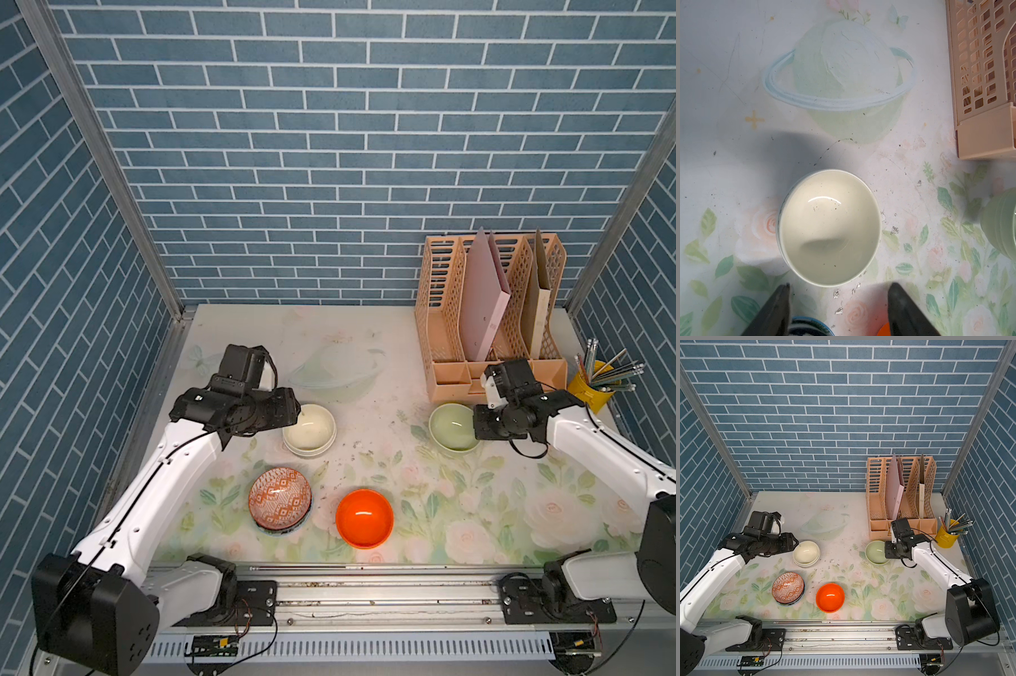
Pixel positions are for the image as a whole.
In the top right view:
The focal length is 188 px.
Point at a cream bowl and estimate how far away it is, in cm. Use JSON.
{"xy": [829, 227], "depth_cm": 26.2}
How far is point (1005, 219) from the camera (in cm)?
29.2
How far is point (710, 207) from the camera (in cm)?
22.9
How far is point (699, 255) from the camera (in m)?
0.22
